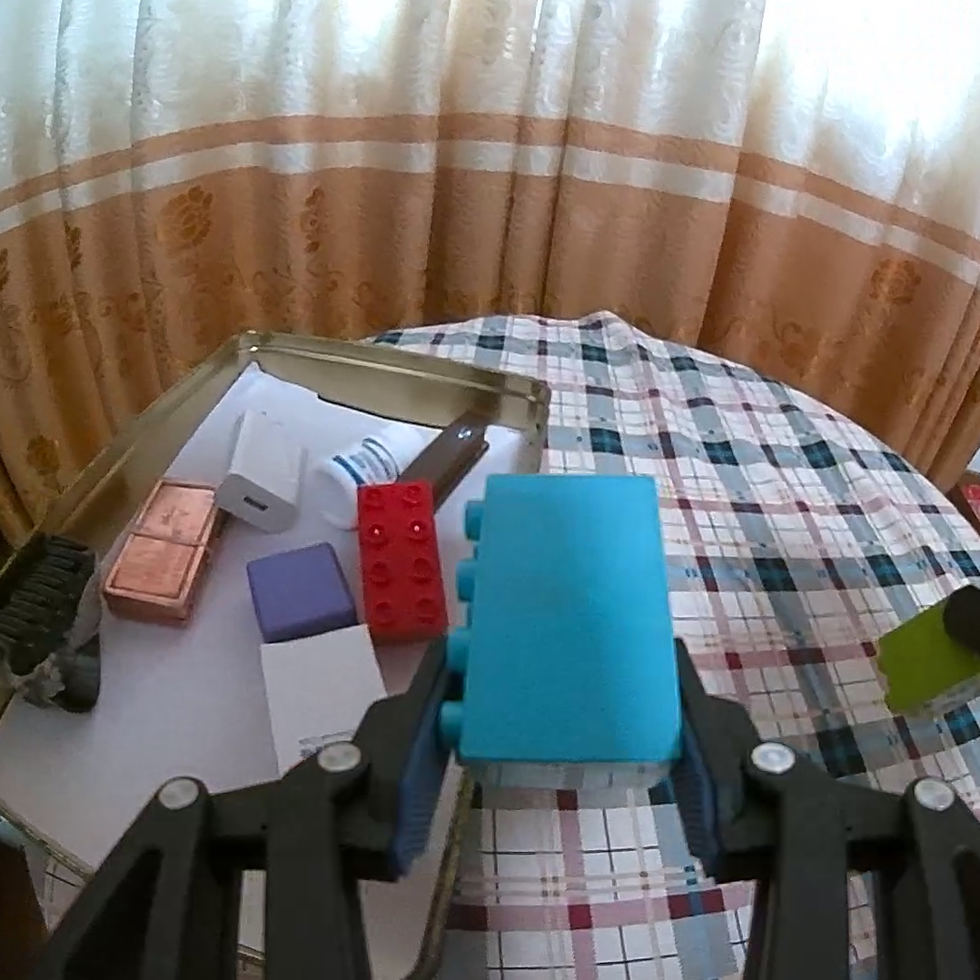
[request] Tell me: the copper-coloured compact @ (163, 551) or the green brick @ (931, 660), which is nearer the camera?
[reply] green brick
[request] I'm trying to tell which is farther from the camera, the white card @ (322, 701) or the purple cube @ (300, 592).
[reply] purple cube
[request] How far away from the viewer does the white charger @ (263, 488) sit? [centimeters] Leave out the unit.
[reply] 22.0
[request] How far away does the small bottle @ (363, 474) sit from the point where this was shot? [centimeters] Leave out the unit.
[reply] 23.4
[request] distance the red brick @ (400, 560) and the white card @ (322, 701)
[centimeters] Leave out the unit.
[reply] 6.5
